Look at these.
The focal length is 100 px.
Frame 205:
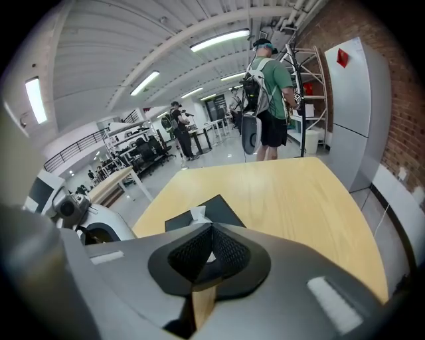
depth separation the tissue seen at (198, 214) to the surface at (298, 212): 0.9 inches
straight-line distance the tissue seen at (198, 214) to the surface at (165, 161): 155.1 inches
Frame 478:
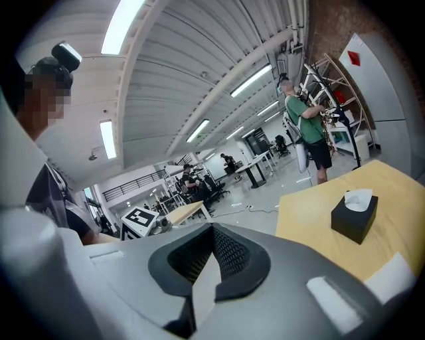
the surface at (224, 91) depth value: 86.9 inches
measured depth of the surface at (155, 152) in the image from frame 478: 138.1 inches
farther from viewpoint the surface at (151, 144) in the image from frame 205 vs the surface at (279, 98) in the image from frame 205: The surface at (151, 144) in the image from frame 205
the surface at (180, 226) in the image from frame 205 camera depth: 5.6 inches
